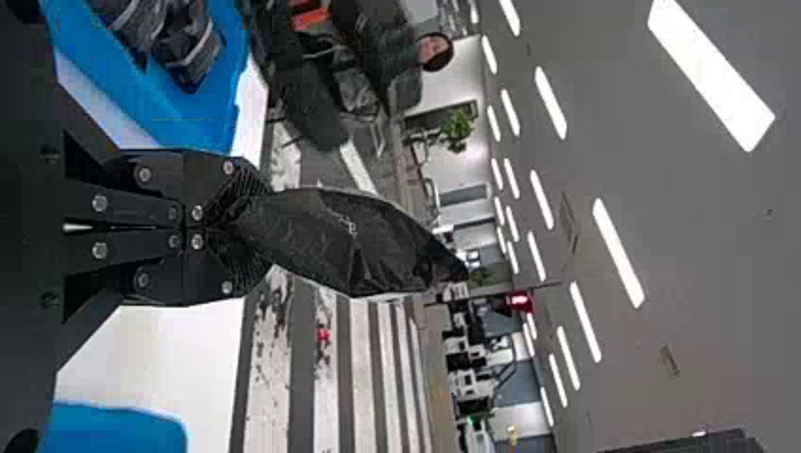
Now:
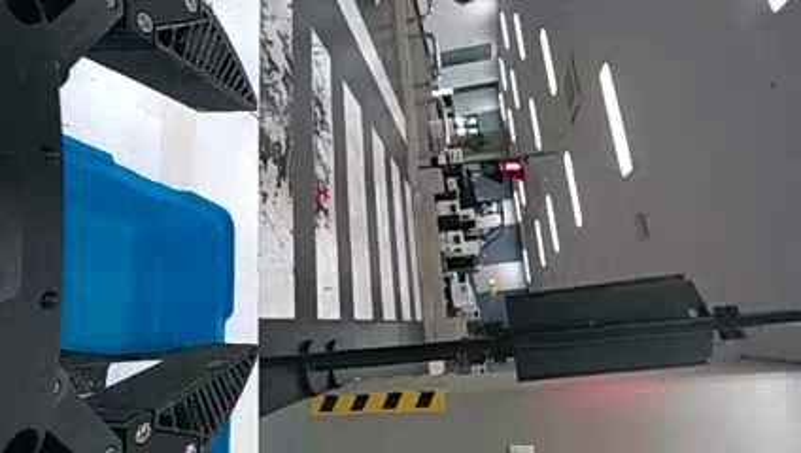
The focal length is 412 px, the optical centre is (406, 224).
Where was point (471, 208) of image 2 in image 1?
[480, 344]
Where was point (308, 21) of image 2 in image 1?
[316, 175]
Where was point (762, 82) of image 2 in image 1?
[756, 211]
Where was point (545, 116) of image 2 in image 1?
[545, 247]
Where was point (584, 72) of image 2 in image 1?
[578, 207]
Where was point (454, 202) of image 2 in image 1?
[462, 339]
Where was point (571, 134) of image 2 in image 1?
[574, 265]
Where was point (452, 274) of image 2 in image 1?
[466, 421]
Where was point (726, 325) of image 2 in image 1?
out of view
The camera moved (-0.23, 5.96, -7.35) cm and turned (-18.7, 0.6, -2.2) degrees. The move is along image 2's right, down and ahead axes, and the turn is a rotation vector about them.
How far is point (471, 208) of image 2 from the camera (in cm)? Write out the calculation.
Match in image 1: (480, 344)
Lens distortion: small
With the camera's turn undone = (480, 344) rotated by (18.7, -0.6, 2.2) degrees = (471, 209)
Shift in y = 209 - 208 = 1 px, too small to triangulate
Estimated depth ≈ 1042.1 cm
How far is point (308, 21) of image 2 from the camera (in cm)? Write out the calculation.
Match in image 1: (316, 175)
Lens distortion: small
With the camera's turn undone = (316, 175) rotated by (18.7, -0.6, 2.2) degrees = (307, 23)
Shift in y = 23 - 21 = 2 px, too small to triangulate
Estimated depth ≈ 319.9 cm
